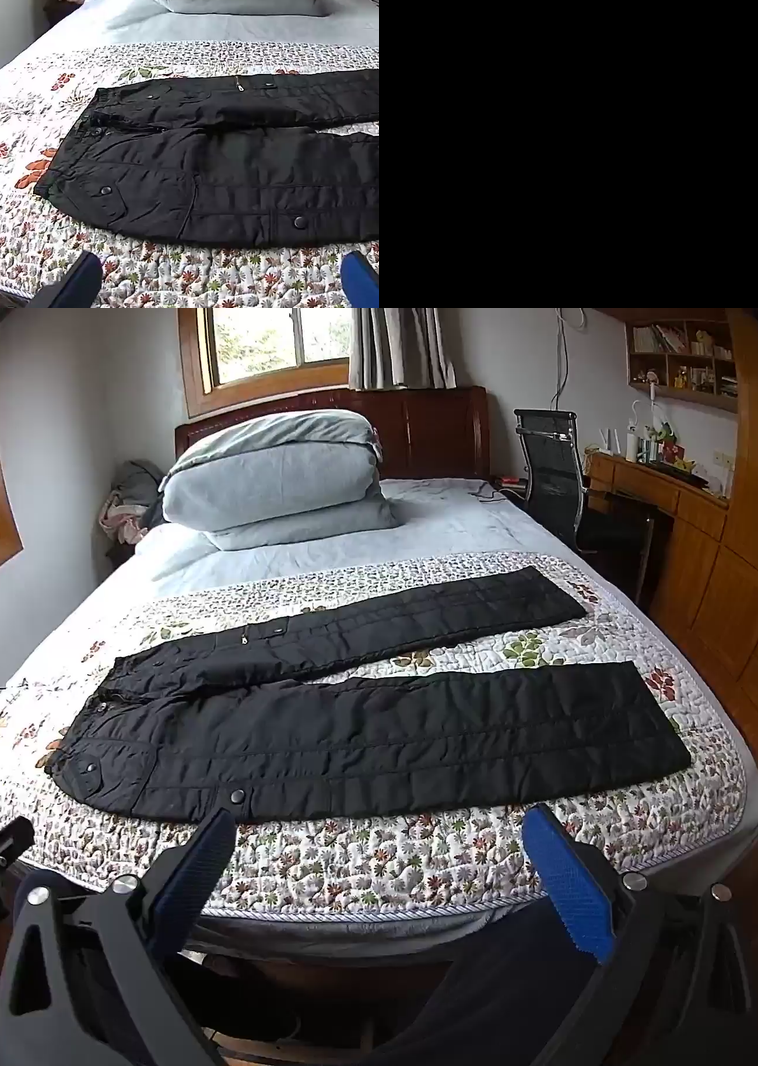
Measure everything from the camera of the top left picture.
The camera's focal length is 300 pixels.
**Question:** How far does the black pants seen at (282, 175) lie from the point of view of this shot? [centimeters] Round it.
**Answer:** 41

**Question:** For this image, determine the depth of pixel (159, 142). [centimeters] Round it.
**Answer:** 48

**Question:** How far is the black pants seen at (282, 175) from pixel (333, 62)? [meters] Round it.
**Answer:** 0.48

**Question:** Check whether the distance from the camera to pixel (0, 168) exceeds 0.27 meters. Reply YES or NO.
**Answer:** YES

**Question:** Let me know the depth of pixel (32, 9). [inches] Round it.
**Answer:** 66

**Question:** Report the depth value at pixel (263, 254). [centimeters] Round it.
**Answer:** 34

